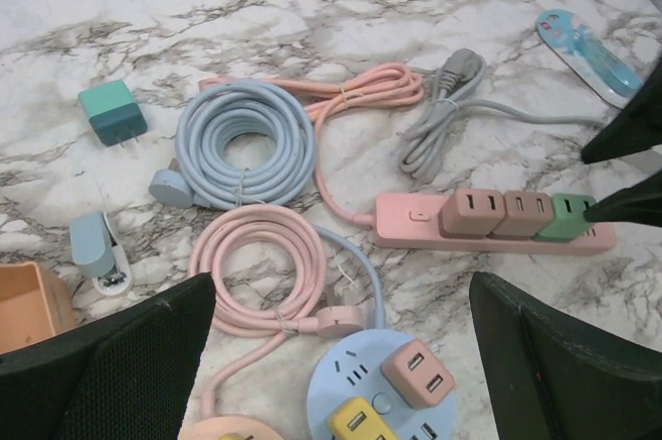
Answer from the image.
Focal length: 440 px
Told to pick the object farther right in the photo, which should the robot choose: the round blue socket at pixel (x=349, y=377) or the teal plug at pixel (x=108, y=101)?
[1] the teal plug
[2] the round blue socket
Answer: 2
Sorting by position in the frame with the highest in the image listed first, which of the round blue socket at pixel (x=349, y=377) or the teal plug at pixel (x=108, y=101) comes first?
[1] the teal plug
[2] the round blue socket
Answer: 1
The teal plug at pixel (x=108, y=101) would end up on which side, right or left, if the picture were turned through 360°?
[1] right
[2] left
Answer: 2
